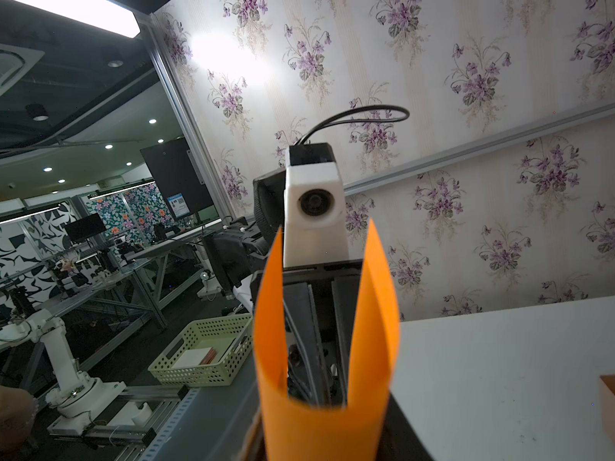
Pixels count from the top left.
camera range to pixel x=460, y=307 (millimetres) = 724
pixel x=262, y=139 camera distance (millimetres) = 720
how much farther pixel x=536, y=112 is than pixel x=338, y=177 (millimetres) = 383
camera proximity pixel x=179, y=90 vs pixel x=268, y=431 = pixel x=268, y=431
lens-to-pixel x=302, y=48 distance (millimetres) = 618
